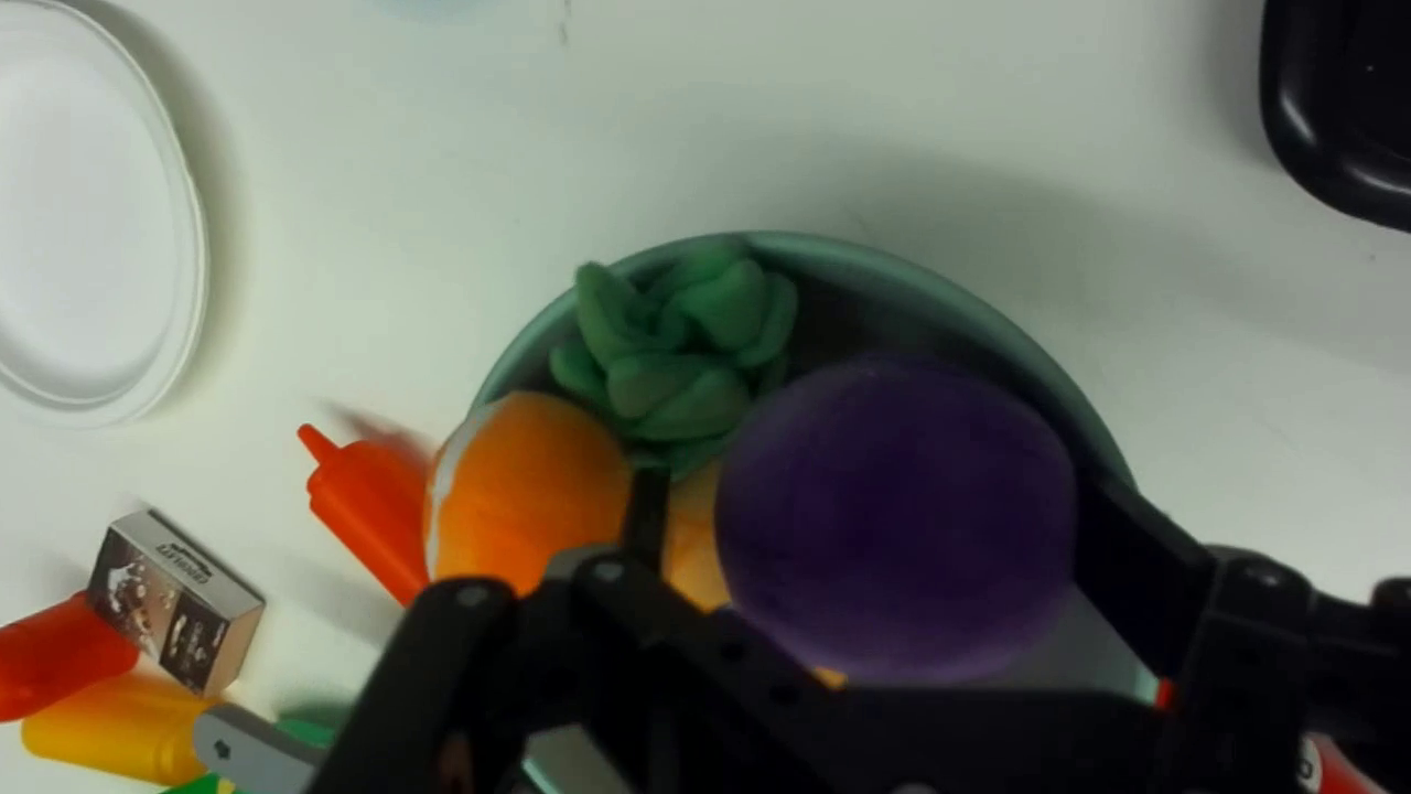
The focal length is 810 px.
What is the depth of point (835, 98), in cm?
24.4
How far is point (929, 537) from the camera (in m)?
0.148
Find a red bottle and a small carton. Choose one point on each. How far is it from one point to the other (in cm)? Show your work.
Red bottle: at (66, 652), depth ≈ 36.4 cm
Small carton: at (173, 602), depth ≈ 35.2 cm
Difference across the image ≈ 6.2 cm
Depth difference = 36.4 - 35.2 = 1.2 cm
Straight-line distance = √(difference across the image² + depth difference²) = √(6.2² + 1.2²) = 6.3 cm
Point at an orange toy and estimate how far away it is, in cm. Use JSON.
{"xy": [531, 472], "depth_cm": 18.7}
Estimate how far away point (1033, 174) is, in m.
0.231
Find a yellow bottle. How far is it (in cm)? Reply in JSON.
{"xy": [115, 729], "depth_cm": 36.2}
